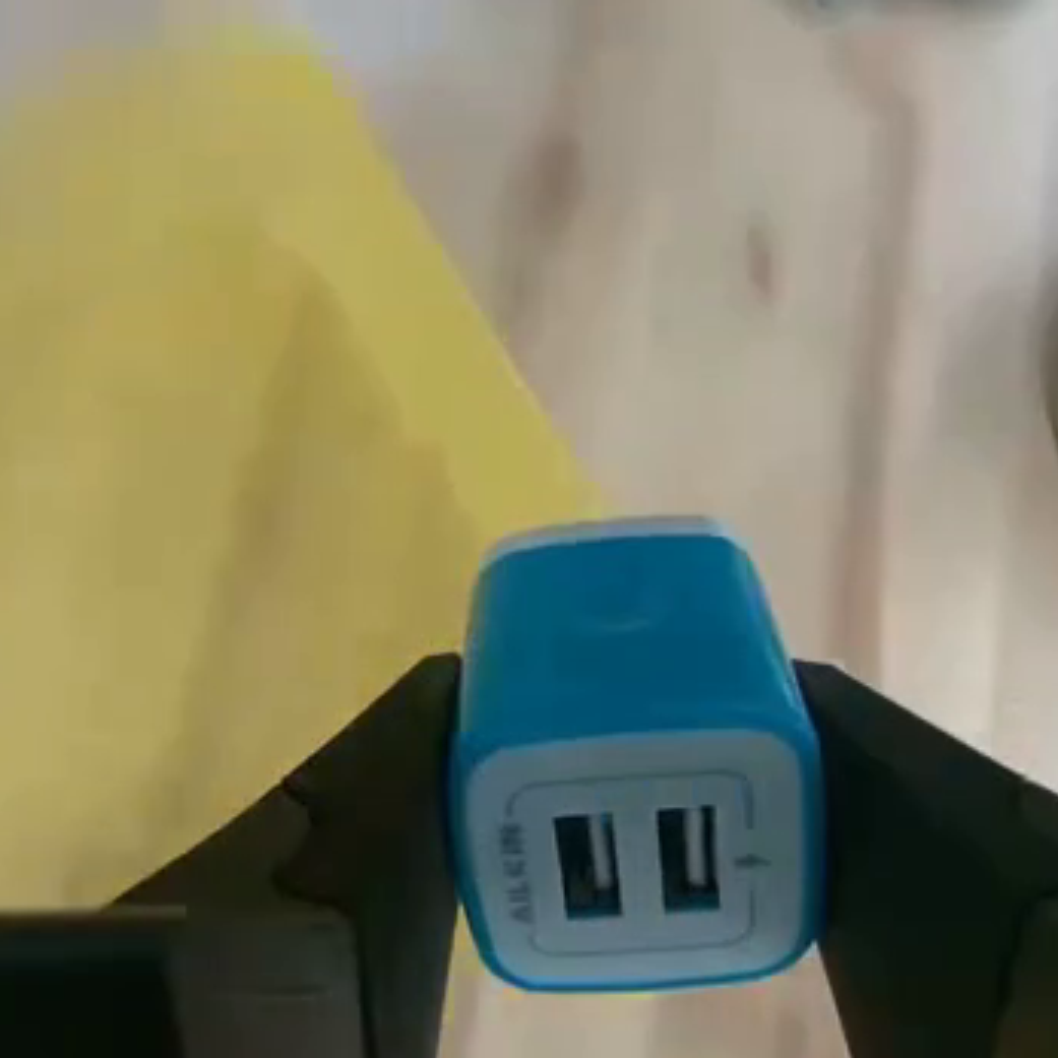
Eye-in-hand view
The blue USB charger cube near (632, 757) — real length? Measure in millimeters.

46 millimetres

